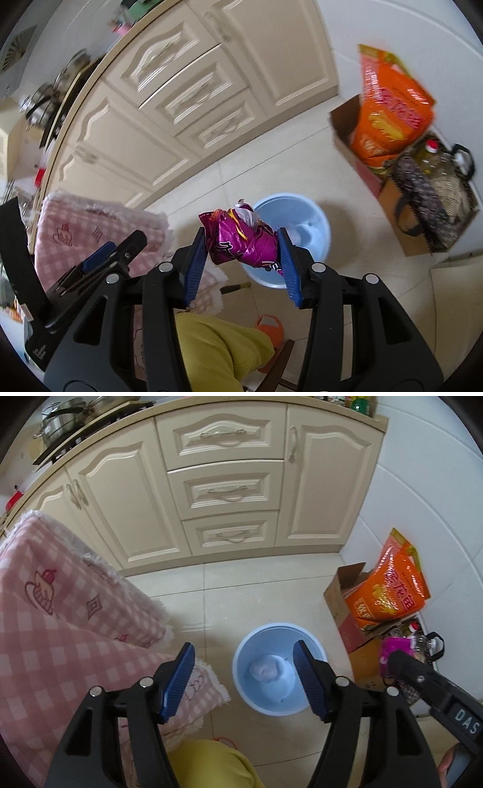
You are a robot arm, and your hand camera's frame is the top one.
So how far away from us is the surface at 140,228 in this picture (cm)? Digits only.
38.0
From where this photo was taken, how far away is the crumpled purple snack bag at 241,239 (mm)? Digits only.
110
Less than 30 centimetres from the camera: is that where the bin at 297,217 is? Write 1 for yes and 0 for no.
0
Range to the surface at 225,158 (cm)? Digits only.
101.7
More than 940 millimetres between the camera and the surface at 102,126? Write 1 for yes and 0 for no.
0
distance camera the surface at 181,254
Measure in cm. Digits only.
8.9
